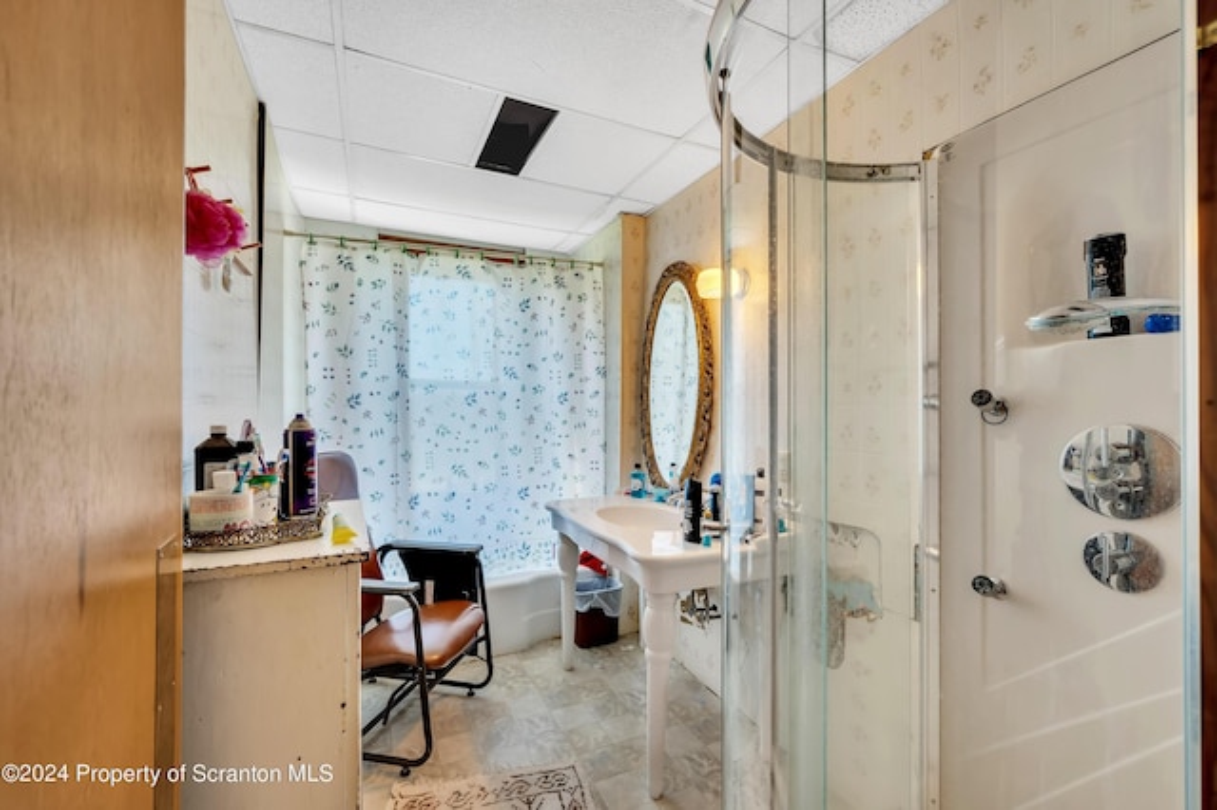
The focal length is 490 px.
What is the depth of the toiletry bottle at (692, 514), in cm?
175.6
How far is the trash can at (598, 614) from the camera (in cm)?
251.8
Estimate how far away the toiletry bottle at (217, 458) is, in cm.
111.2
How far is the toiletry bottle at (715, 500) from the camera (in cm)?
174.6
